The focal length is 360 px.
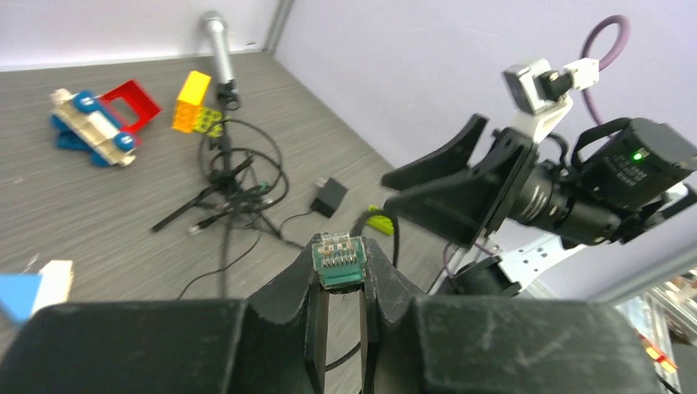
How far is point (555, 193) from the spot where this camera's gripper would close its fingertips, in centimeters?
22.4

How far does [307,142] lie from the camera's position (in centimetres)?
77.1

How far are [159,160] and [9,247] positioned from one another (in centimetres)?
21.8

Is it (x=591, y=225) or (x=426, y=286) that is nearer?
(x=591, y=225)

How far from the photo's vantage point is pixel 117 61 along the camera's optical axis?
66.0 centimetres

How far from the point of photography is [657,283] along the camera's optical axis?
0.69 m

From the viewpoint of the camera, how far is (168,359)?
0.101 ft

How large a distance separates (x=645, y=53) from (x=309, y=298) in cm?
74.5

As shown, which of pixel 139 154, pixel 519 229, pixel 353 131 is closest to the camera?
pixel 139 154

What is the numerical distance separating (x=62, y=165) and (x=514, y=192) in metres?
0.56

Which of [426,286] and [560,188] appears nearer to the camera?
[560,188]

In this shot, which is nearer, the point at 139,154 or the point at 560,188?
the point at 560,188

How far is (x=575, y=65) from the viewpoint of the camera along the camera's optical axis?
26.8 cm

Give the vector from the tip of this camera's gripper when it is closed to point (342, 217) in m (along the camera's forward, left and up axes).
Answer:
(0.521, 0.009, -0.015)

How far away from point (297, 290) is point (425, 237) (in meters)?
0.69

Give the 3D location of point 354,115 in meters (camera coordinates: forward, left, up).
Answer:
(0.912, -0.016, 0.216)

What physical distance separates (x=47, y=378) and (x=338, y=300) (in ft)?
1.75

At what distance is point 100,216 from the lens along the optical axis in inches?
18.03

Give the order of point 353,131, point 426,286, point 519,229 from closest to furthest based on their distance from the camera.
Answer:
point 426,286
point 519,229
point 353,131

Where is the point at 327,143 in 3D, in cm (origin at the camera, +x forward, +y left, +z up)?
(80.3, 4.7, 12.7)

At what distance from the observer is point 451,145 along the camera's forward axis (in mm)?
348

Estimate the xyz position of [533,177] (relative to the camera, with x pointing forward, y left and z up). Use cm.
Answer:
(28.6, -15.0, 1.8)

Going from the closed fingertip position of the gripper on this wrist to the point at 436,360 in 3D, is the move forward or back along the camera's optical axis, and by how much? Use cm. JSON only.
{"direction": "back", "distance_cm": 11.7}

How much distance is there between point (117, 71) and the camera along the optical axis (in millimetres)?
641

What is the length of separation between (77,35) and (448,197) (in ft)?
2.27

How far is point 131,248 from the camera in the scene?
0.45m

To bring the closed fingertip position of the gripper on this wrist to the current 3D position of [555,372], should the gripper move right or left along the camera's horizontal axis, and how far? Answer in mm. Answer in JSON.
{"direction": "right", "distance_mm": 20}
